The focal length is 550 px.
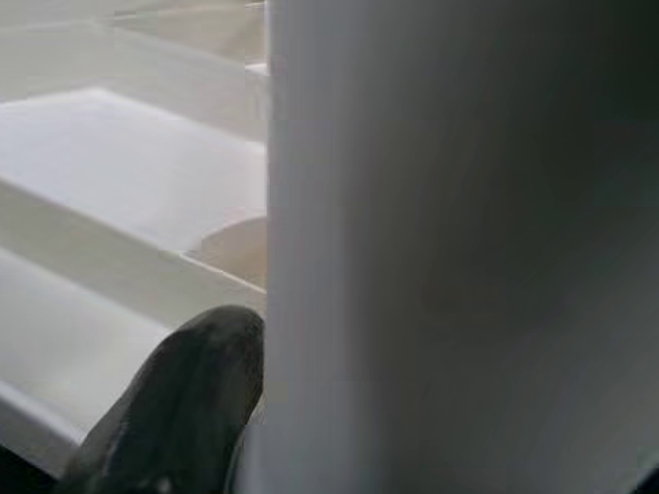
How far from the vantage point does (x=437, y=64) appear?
45mm

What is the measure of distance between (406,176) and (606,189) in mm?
17

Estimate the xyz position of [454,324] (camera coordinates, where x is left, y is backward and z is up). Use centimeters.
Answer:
(-1.2, -5.3, -0.7)

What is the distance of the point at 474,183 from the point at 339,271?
16 mm

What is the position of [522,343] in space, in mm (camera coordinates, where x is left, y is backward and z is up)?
(-19, -53, -9)

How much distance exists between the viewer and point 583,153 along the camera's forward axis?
0.151 feet

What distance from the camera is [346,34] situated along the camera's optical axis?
0.04m

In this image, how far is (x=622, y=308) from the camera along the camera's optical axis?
0.177 feet

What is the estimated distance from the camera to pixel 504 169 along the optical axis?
1.86 inches

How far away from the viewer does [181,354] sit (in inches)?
2.69

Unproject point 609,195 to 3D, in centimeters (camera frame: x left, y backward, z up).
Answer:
(-2.4, -4.8, 0.4)

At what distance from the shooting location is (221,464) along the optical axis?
62 mm

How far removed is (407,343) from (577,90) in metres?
0.03

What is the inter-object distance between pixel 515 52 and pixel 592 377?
0.113 feet

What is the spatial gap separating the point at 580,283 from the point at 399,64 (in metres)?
0.03

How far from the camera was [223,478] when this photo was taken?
0.06 meters

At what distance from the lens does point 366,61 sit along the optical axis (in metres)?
0.04

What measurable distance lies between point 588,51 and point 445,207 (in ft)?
0.05
